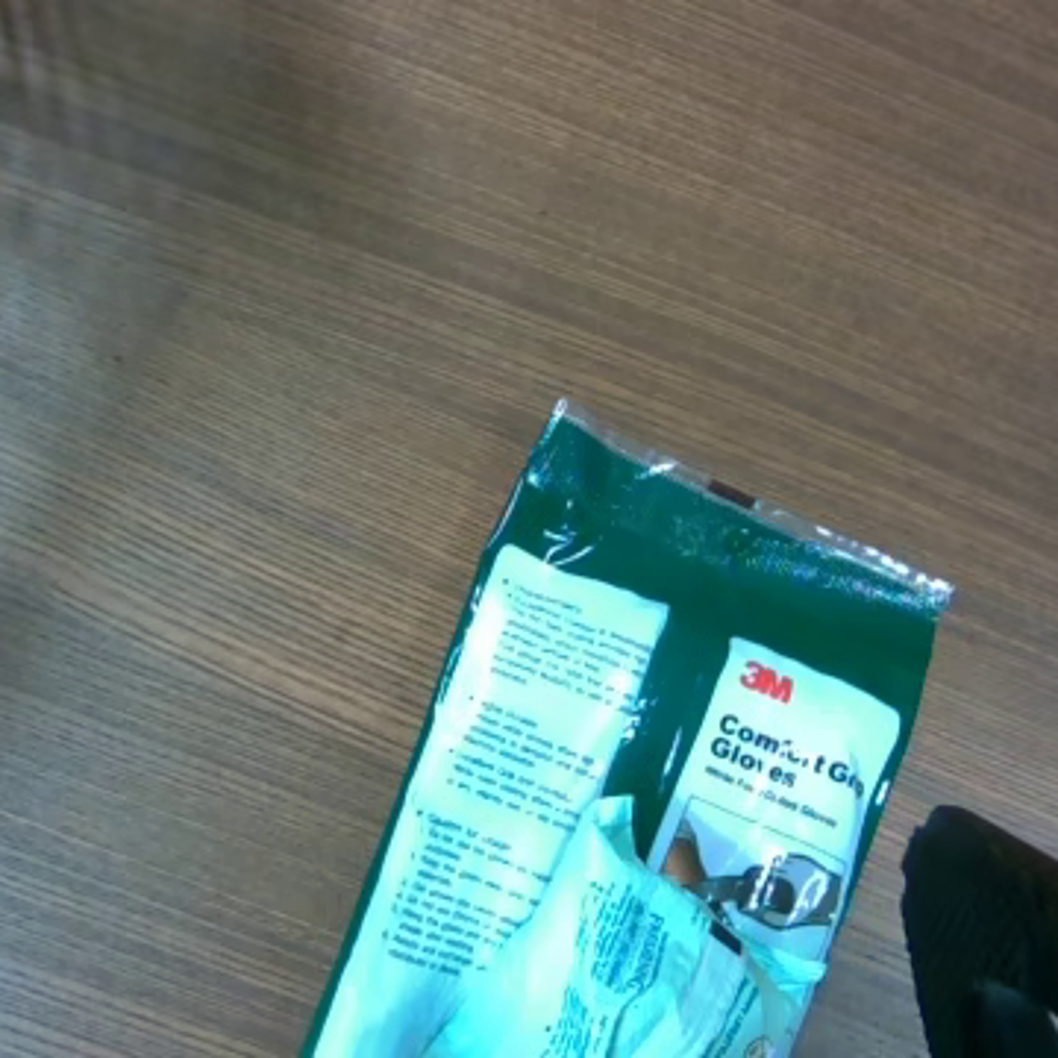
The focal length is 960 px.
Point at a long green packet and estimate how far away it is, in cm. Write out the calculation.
Position in the image: (692, 648)
Edge pixels: (424, 724), (856, 880)
Apparent size = √((856 - 424)² + (880 - 724)²) = 459 px
Actual size ≈ 12.9 cm
Distance = focal length × actual size / apparent size = 960 × 12.9 / 459 = 27.0 cm
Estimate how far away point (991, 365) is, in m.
0.31
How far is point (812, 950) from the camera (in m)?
0.26
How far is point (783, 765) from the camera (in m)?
0.27
